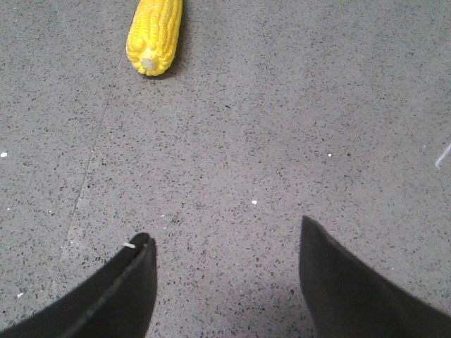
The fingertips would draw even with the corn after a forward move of 0.268 m.
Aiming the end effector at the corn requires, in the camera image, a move up.
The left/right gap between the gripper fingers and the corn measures 0.075 m to the left.
